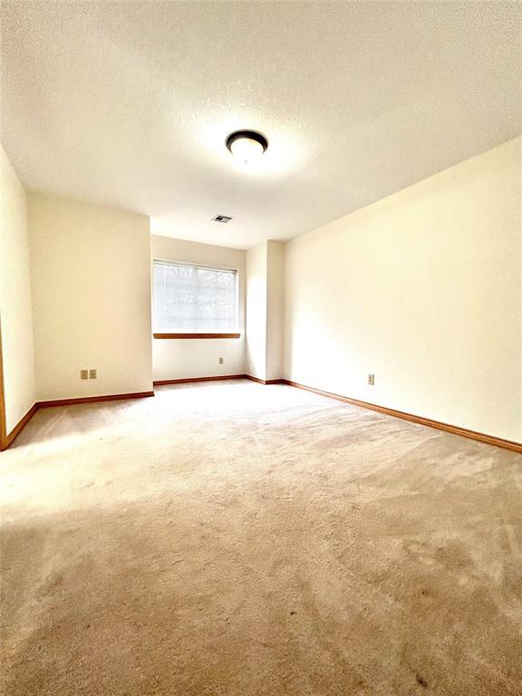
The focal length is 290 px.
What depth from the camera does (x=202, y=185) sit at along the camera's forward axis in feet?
9.53

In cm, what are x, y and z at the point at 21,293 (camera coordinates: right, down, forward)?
(-234, -54, 279)

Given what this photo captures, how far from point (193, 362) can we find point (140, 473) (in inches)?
123

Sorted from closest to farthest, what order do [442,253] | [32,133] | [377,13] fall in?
[377,13]
[32,133]
[442,253]

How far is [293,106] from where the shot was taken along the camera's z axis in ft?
6.04

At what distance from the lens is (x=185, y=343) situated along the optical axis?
15.6ft

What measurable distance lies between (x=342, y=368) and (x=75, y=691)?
342 centimetres

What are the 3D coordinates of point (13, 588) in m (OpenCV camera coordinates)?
(-0.84, 0.82, 0.97)

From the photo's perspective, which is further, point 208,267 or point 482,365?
point 208,267

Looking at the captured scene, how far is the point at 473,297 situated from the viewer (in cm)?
239

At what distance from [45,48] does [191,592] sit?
260 cm

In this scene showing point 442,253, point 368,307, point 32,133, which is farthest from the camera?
point 368,307

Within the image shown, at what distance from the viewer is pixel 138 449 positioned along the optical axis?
2.13m

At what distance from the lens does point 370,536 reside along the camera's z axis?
4.11ft

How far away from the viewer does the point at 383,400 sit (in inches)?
125

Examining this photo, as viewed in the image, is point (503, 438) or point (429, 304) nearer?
point (503, 438)

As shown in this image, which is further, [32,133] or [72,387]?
[72,387]

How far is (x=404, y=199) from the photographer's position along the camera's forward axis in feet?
9.59

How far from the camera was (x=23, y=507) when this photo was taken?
56.1 inches

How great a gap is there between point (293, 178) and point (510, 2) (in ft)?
5.56

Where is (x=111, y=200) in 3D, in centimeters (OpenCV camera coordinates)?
(-173, -170, 330)

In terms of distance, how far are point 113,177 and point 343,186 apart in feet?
7.45

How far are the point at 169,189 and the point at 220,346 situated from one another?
8.66ft
